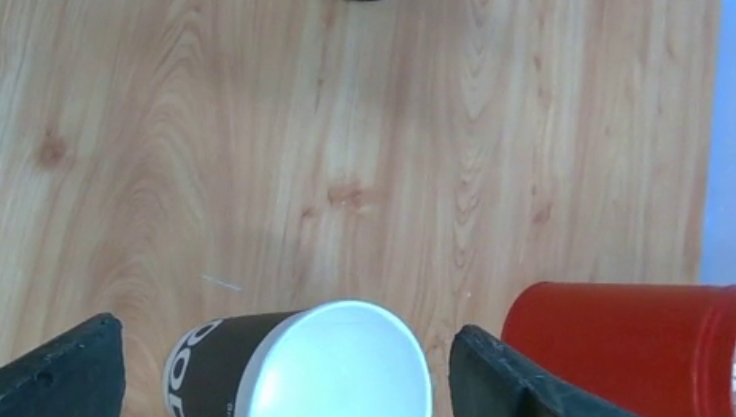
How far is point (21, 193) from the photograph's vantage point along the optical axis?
288mm

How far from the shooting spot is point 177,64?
1.120 feet

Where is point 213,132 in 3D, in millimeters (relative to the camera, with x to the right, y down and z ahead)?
(-80, -39, 352)

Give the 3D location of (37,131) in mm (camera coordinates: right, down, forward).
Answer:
(-148, -35, 295)

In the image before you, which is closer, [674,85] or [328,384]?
[328,384]

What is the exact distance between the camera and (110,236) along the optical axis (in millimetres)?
312

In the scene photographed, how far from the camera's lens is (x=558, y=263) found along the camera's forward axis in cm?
53.0

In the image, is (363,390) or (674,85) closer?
(363,390)

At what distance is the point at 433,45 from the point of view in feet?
1.51

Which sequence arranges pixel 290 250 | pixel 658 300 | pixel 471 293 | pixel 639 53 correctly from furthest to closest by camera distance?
pixel 639 53
pixel 471 293
pixel 658 300
pixel 290 250

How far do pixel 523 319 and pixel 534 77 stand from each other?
18.1 centimetres

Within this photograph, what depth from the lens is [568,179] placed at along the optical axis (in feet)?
1.79

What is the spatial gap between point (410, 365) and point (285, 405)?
59 mm

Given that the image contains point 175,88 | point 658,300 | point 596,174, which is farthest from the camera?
point 596,174

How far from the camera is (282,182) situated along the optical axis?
0.38 metres

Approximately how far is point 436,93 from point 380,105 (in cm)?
5.0

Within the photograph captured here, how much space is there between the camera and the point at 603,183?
0.57m

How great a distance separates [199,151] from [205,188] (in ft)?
0.06

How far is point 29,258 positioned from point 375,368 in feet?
0.52

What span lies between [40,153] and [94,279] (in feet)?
0.20

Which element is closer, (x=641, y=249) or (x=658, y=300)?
(x=658, y=300)

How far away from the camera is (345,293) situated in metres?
0.40

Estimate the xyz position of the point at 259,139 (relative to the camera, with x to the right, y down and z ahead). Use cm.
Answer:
(-5.9, -3.7, 36.9)
